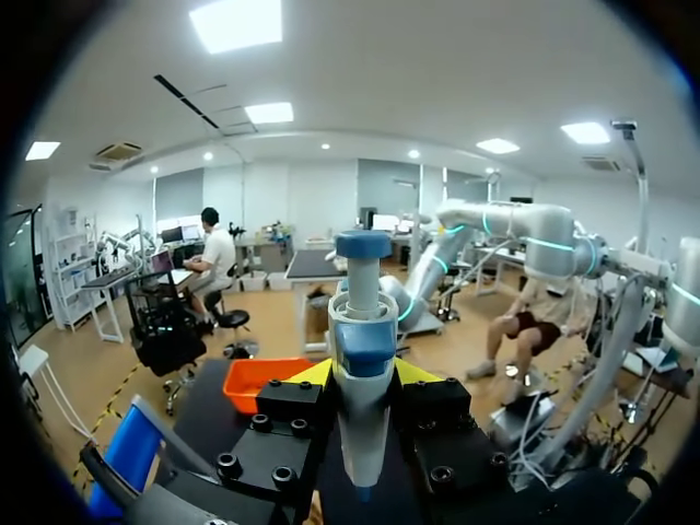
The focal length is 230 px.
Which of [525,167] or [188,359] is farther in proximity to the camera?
[525,167]

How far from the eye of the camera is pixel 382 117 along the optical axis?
275.2 cm

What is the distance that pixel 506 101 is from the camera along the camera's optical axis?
164.9 centimetres

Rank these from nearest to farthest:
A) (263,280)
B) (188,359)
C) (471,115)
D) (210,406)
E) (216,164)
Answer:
(210,406) → (188,359) → (471,115) → (263,280) → (216,164)

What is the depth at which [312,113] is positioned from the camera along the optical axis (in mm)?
2541

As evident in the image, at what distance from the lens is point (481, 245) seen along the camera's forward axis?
4179mm

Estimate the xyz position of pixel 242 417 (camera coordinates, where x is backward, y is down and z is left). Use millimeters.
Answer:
(-473, 383, 318)

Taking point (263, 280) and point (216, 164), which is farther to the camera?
point (216, 164)

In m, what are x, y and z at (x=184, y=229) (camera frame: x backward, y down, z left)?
(-4.327, -1.076, 4.269)

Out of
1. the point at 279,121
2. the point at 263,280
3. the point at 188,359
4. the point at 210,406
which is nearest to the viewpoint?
the point at 210,406

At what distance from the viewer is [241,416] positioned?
476 millimetres

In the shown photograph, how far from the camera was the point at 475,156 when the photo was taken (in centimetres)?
392.2

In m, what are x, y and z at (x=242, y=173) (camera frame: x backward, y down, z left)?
(-4.457, -2.299, 2.730)

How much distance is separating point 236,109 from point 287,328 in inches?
109.20

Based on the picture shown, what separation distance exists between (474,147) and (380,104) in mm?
2320

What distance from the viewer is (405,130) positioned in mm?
3256

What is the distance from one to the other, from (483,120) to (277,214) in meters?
4.365

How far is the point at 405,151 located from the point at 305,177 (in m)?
2.219

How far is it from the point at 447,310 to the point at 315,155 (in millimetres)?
4120

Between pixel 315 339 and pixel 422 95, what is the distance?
2923mm

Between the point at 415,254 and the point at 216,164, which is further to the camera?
the point at 216,164

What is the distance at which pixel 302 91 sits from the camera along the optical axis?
1.899 meters

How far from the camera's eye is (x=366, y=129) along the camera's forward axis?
327.2cm
